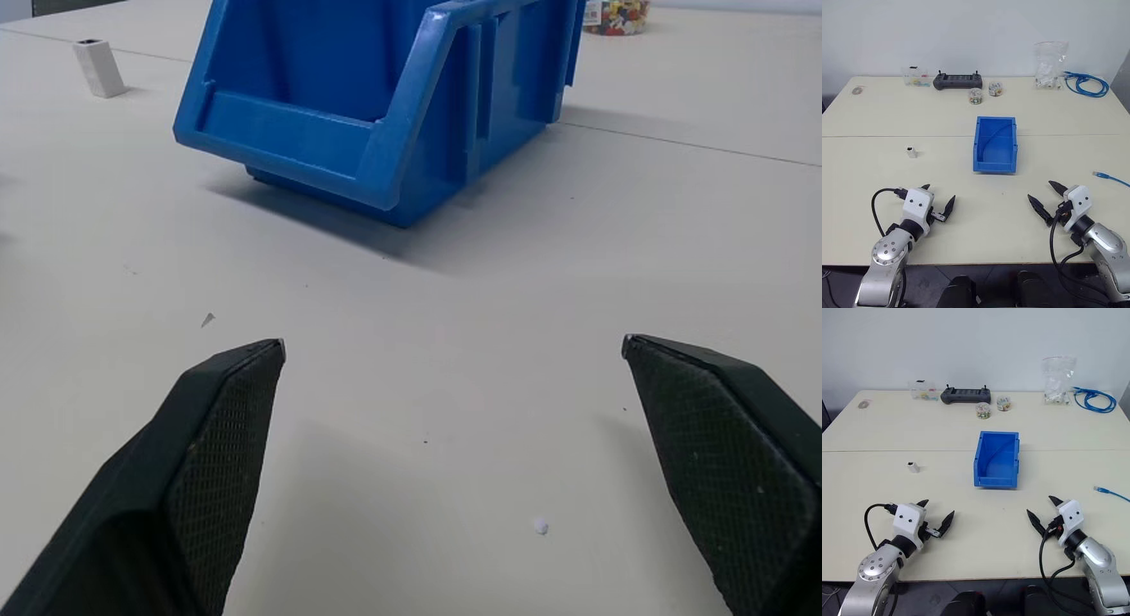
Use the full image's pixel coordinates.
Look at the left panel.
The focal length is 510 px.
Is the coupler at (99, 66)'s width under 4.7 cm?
Yes
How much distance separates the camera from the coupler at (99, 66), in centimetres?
34.8 cm
